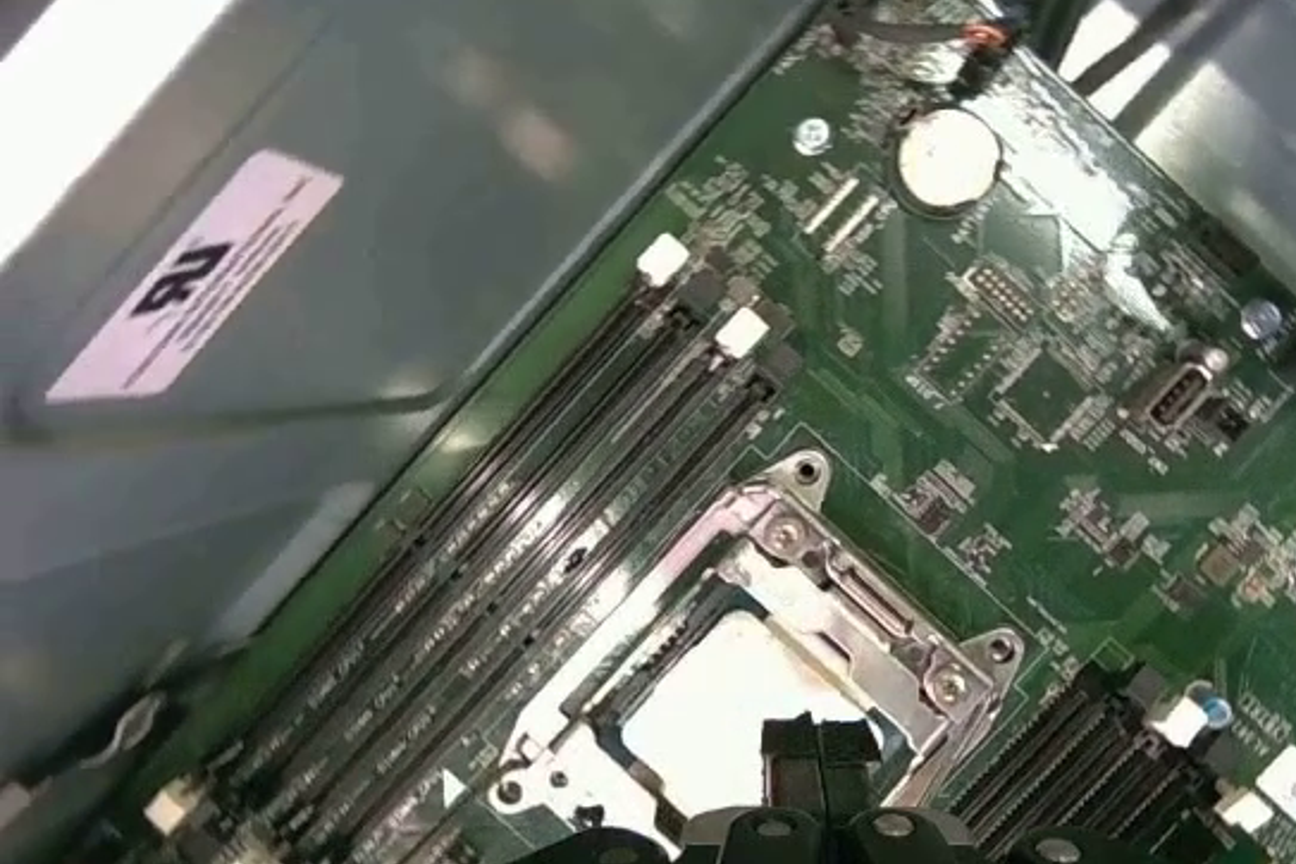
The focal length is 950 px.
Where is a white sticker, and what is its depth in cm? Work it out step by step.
Position in the image: (273, 196)
Opposite edges: (100, 397), (303, 162)
Size in pixels = √((303 − 100)² + (397 − 162)²) = 311 px
Actual size ≈ 3.1 cm
Depth = focal length × actual size / size in pixels = 950 × 3.1 / 311 = 9.5 cm
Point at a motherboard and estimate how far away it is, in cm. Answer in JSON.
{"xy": [920, 428], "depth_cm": 20.1}
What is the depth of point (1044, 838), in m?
0.108
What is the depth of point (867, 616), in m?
0.197
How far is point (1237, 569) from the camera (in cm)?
19.9
